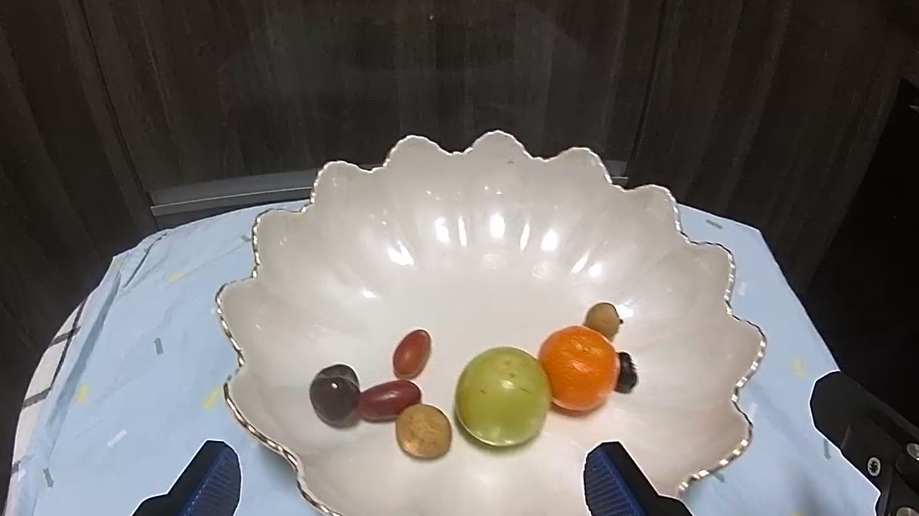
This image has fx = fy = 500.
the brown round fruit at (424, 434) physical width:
0.027m
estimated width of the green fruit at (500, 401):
0.046m
